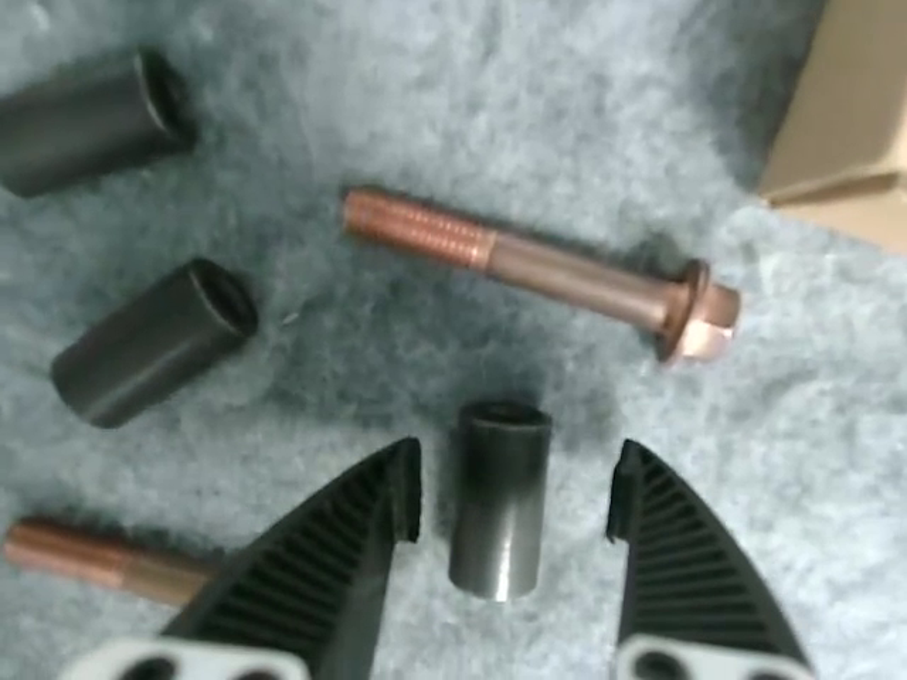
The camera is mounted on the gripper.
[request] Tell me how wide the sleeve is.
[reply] 1.6 centimeters
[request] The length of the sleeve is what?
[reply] 3.6 centimeters
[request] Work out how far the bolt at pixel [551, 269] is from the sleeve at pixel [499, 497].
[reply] 4.2 centimeters
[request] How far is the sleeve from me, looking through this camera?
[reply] 11.5 centimeters
